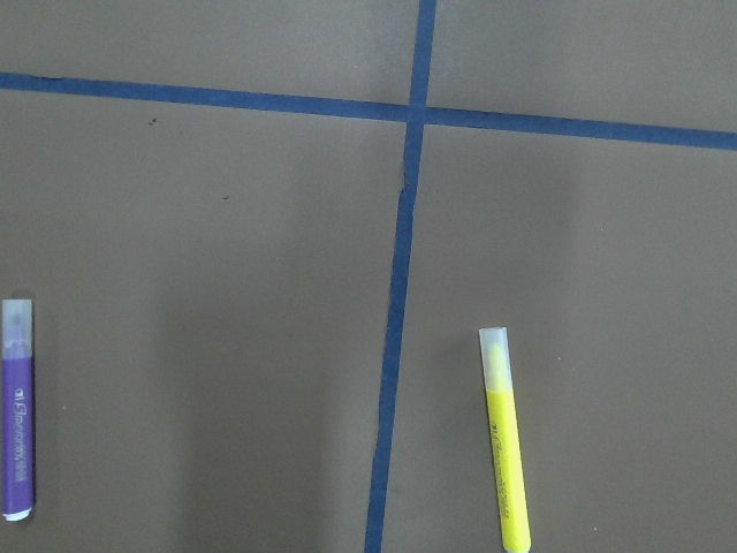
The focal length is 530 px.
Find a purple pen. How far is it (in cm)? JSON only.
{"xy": [17, 410], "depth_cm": 32.2}
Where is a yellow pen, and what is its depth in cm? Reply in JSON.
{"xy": [504, 444], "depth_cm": 31.0}
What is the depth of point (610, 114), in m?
0.317
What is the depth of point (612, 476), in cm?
31.6
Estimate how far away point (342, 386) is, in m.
0.322
